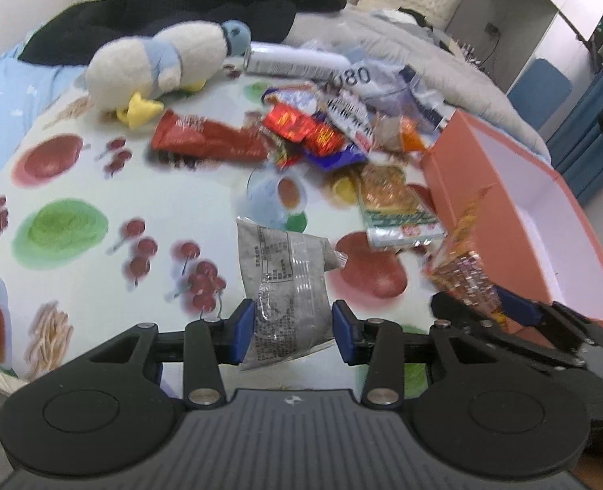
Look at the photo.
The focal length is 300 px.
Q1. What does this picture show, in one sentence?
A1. It shows a robot gripper with a silvery packet between its fingers, over a fruit-patterned surface scattered with other packets and a stuffed toy.

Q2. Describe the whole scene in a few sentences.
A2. A black gripper holds a silvery-grey packet above a white surface printed with fruit. Colourful snack-like packets and a white plush toy with yellow feet lie farther back, and an open orange-pink bin stands on the right. Another dark robotic device is near the bin, with a shiny packet beside it.

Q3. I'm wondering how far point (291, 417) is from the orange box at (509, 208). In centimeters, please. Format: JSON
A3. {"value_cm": 32}

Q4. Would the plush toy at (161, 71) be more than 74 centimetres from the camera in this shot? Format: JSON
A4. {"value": false}

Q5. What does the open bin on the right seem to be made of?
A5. Smooth plastic

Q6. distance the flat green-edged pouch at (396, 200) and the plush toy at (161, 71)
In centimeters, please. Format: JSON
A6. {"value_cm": 35}

